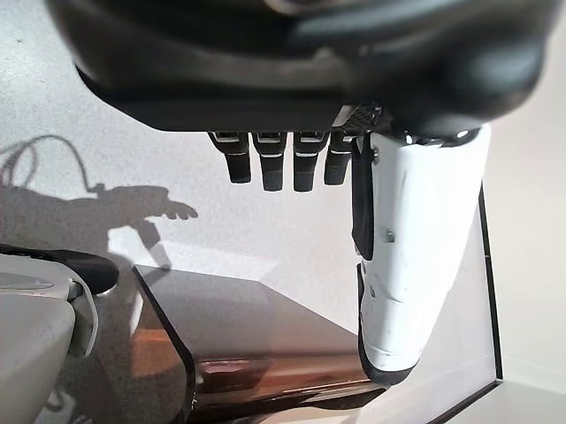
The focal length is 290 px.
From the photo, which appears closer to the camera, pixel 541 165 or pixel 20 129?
pixel 20 129

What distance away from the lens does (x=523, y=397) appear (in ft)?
3.914

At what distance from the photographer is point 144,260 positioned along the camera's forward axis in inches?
20.95

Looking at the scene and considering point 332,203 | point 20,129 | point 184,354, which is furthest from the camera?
point 332,203

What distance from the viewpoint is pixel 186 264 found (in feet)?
1.891

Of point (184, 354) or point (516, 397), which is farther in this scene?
point (516, 397)

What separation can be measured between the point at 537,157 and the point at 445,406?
116.9cm

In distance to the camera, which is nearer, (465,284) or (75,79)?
(75,79)

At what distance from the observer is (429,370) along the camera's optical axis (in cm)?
105.8

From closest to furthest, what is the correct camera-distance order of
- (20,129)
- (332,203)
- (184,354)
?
(184,354), (20,129), (332,203)

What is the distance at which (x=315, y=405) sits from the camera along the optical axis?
273 mm

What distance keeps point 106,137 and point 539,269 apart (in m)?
1.691

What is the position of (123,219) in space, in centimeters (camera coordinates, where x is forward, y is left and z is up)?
(51.8, 30.2, -2.0)

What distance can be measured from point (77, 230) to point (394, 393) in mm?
995

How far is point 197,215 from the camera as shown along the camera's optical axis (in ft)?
1.979

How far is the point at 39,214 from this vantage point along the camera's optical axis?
0.449 meters

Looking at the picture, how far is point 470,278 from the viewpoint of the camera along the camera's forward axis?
1.372 metres

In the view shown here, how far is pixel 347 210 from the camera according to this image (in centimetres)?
89.3

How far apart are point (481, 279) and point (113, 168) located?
1653 millimetres

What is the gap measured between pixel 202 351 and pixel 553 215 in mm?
1593

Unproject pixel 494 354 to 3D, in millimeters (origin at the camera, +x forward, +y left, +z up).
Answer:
(1407, -1010, -724)

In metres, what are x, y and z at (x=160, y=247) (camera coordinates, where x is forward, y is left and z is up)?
(0.551, 0.250, -0.076)

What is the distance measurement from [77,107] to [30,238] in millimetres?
233
